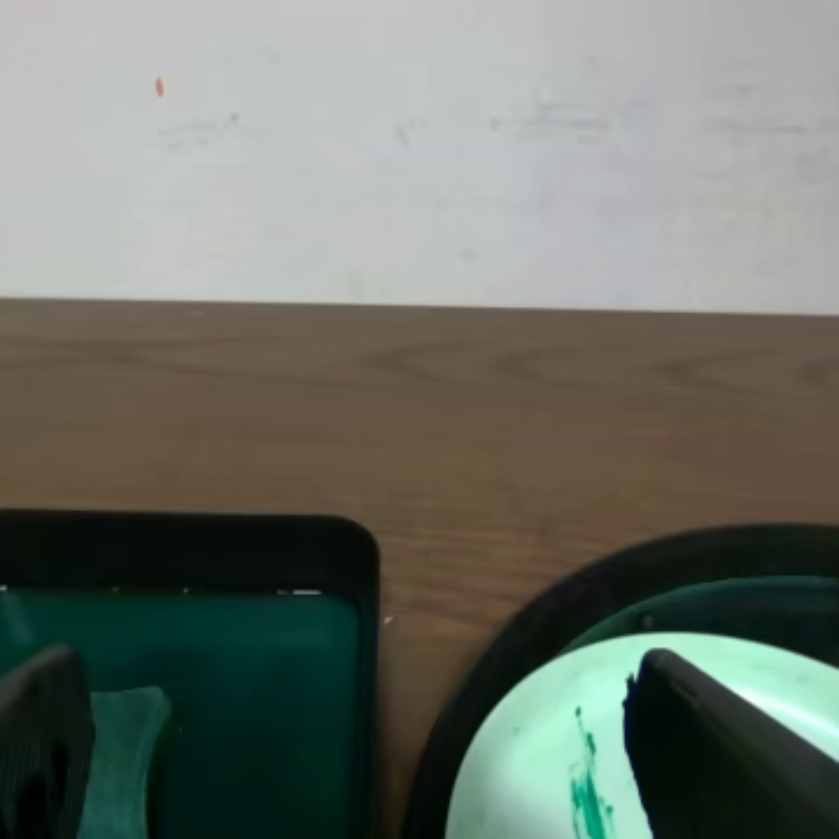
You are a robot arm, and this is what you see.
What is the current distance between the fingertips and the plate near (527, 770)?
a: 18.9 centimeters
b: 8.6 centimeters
a: 18.9 centimeters
